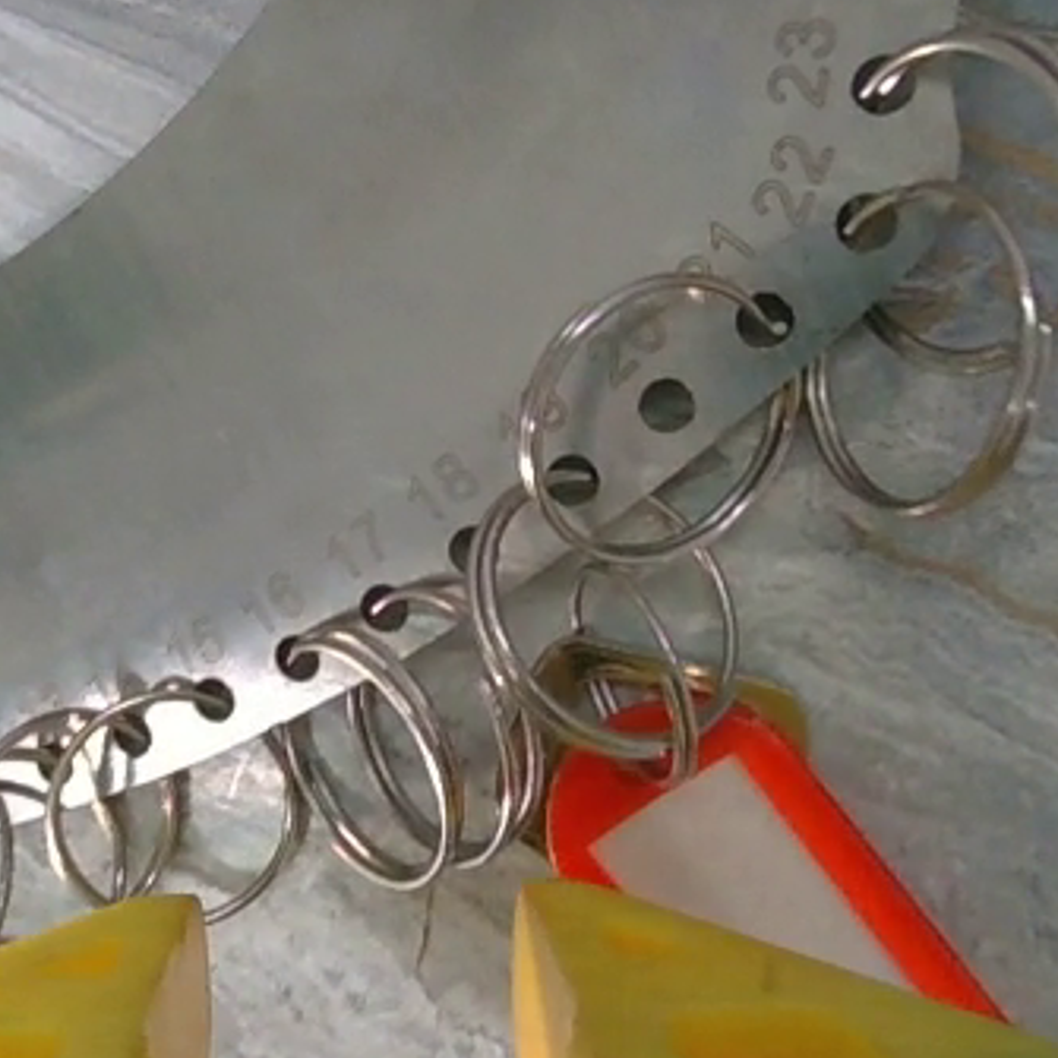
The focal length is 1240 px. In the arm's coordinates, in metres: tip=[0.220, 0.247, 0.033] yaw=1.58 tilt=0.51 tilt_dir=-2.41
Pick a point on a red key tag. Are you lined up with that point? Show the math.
Red key tag: pixel (724, 841)
Spot straight below the gripper: (433, 861)
Gap right in the image ≈ 0.025 m
Gap up in the image ≈ 0.005 m
Image right, in the arm's axes = (cos(yaw), sin(yaw)) = (cos(1.58), sin(1.58)) = (-0.009, 1.000)
Image up, in the arm's axes = (-sin(yaw), cos(yaw)) = (-1.000, -0.009)
Move = gap right × image right + gap up × image up = 0.025 × (-0.009, 1.000) + 0.005 × (-1.000, -0.009) = (-0.005, 0.025) m
Target = tip + move = (0.220, 0.247) + (-0.005, 0.025) = (0.215, 0.272) m
Distance to move = √((-0.005)² + 0.025²) = 0.025 m
Lined up (within 0.02 m)? 0.025 ≥ 0.02, so no
